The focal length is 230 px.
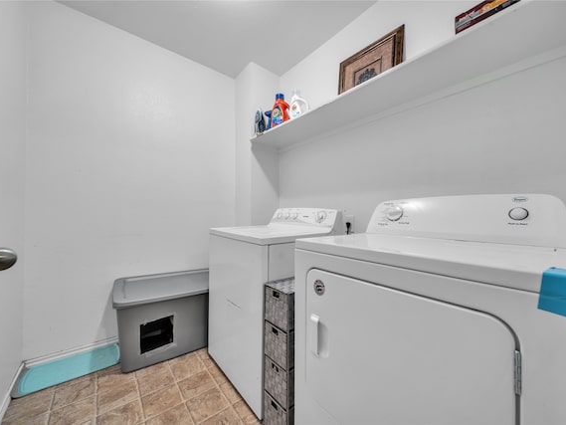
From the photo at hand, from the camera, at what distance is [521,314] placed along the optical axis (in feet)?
1.39

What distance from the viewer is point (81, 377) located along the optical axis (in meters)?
1.43

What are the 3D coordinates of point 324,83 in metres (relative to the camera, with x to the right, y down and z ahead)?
(0.34, -1.03, 1.79)

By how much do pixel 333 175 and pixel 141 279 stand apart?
66.0 inches

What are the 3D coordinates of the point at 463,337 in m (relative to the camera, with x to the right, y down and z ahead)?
(0.40, 0.28, 0.49)

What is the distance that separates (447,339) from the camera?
0.52m

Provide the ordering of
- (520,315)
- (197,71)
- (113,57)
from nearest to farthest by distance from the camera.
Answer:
1. (520,315)
2. (113,57)
3. (197,71)

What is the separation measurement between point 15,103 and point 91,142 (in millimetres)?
397

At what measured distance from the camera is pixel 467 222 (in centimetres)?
86

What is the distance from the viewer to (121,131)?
69.8 inches

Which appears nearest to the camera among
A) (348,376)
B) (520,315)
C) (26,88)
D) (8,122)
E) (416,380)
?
(520,315)

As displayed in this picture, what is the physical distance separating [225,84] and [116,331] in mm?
2356

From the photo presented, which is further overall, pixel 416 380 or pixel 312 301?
pixel 312 301

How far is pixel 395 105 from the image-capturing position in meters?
1.33

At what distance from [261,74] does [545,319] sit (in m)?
2.38

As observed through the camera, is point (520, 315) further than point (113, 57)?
No

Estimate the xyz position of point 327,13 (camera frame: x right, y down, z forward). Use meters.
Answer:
(0.31, -1.36, 1.54)

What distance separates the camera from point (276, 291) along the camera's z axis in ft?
3.41

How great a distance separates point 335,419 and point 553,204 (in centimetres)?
101

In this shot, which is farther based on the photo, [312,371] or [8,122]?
[8,122]

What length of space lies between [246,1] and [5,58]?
1338 mm

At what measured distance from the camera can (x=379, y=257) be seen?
0.63 m

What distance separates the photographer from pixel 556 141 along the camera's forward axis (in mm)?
865
